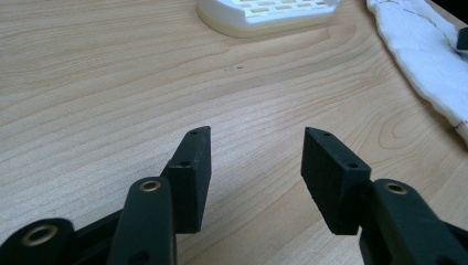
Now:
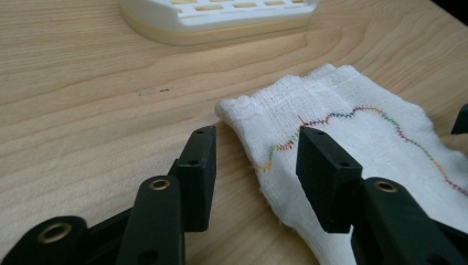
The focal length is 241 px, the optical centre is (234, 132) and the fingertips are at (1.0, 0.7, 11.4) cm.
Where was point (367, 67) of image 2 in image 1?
[376, 54]
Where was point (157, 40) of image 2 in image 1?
[227, 34]
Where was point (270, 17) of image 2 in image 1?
[304, 16]
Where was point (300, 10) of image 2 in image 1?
[324, 10]
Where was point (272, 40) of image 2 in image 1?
[303, 33]
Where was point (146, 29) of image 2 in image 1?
[219, 26]
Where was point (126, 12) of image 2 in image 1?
[205, 14]
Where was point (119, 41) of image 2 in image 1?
[202, 35]
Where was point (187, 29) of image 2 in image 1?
[249, 25]
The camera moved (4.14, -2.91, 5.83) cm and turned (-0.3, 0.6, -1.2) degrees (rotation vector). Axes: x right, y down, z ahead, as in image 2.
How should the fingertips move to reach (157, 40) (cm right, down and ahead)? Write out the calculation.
Match in image 1: (227, 34)
Lens distortion: small
Corrected for the turn = (227, 34) rotated by (0.3, -0.6, 1.2) degrees = (227, 32)
Shift in x = 227 - 157 = 70 px
Pixels from centre = 227 - 234 = -7 px
Depth = (focal length · move right - pixels from centre · move ahead) / shift = (241 · 4.14 - (-7) · 5.83) / 70 = (997.74 - (-40.81)) / 70 = 1038.55 / 70 = 14.8 cm
Right of the camera = (x - centre x) · depth / focal length = (157 - 234) · 14.8 / 241 = -4.7 cm
Down from the camera = (y - centre y) · depth / focal length = (40 - 132) · 14.8 / 241 = -5.6 cm
From the fingertips = (right, down, depth) - fingertips = (-4.7, -5.6, 14.8) - (1.0, 0.7, 11.4) = (-5.7, -6.3, 3.4) cm
Between the fingers? no
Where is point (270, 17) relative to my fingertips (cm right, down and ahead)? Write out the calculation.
Match in image 1: (304, 16)
Lens distortion: small
Corrected for the turn = (304, 16) rotated by (0.3, -0.6, 1.2) degrees = (304, 16)
Shift in x = 304 - 270 = 34 px
Pixels from centre = 304 - 234 = 70 px
Depth = (focal length · move right - pixels from centre · move ahead) / shift = (241 · 4.14 - 70 · 5.83) / 34 = (997.74 - 408.1) / 34 = 589.64 / 34 = 17.3 cm
Right of the camera = (x - centre x) · depth / focal length = (270 - 234) · 17.3 / 241 = 2.6 cm
Down from the camera = (y - centre y) · depth / focal length = (17 - 132) · 17.3 / 241 = -8.3 cm
From the fingertips = (right, down, depth) - fingertips = (2.6, -8.3, 17.3) - (1.0, 0.7, 11.4) = (1.6, -9.0, 5.9) cm
Between the fingers? no
